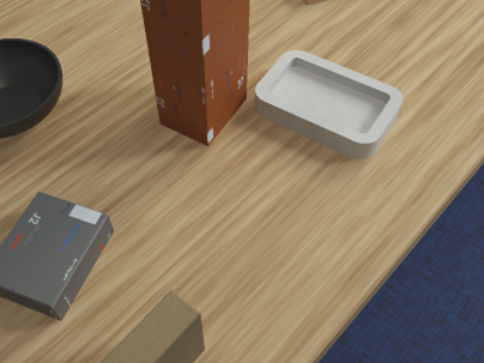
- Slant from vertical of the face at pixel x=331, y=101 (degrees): 90
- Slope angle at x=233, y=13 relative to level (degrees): 90
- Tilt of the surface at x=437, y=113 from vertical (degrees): 90
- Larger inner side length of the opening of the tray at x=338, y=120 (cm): 7.9
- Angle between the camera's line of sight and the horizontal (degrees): 54
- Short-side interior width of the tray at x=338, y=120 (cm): 4.5
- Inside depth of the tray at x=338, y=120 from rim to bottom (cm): 0.9
